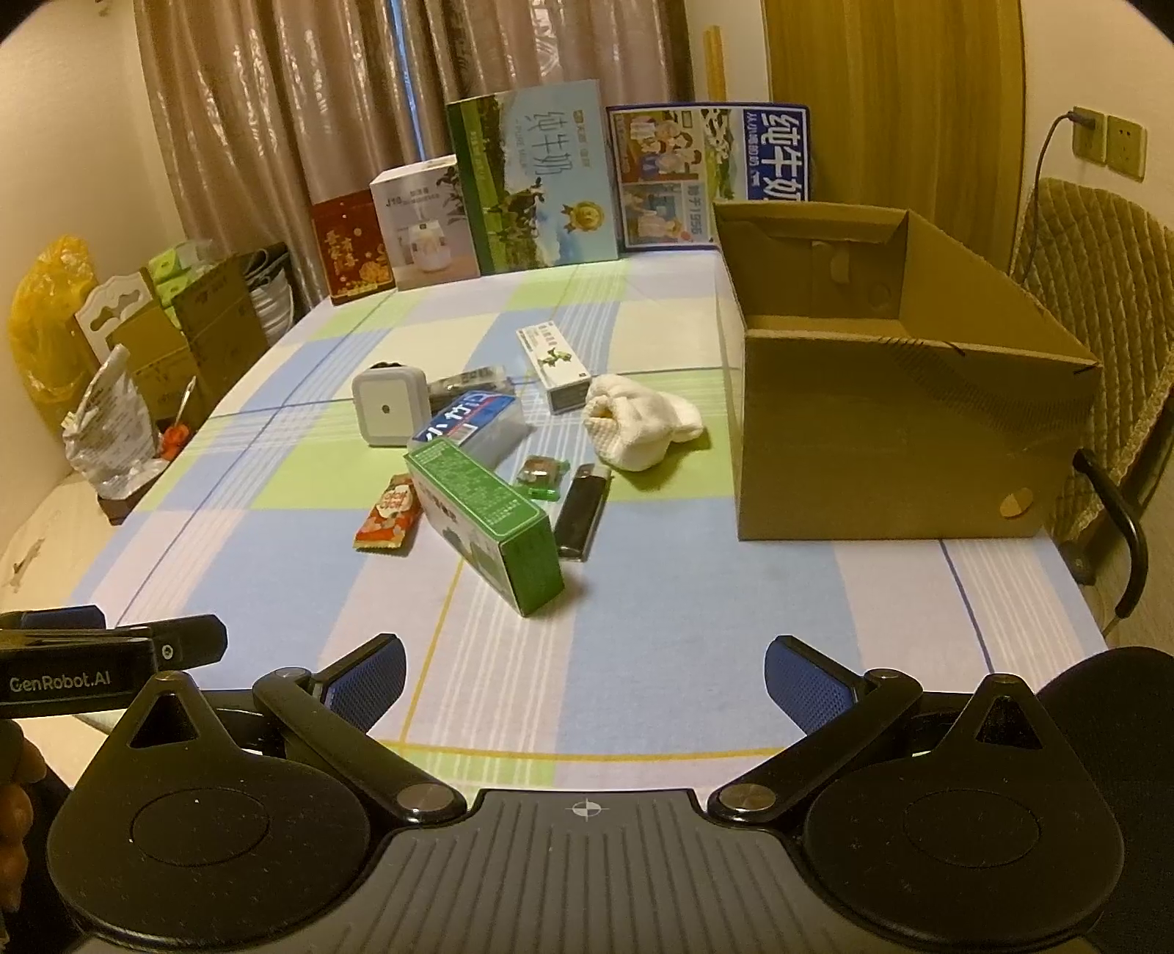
1. From this photo, how wide is the white sock? I need it in inches. Number only.
2.6
2. Which is closest to the camera between the green milk carton and the red sweet wrapper at column 393, row 518?
green milk carton
3. I'm trying to figure out if the white sock or the brown cardboard box at column 902, row 392 is closer to the camera. Which?
brown cardboard box
